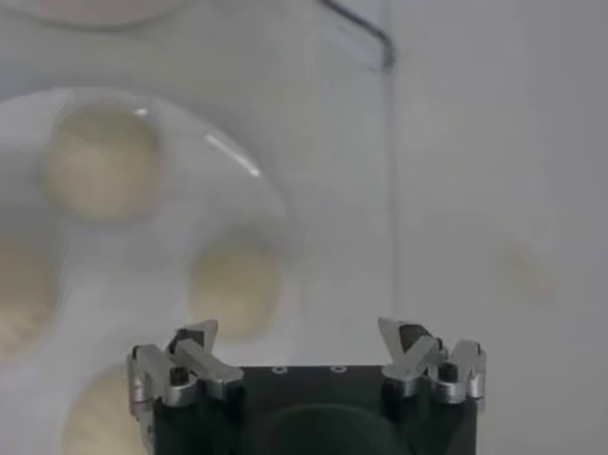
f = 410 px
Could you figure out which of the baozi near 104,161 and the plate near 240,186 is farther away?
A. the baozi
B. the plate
B.
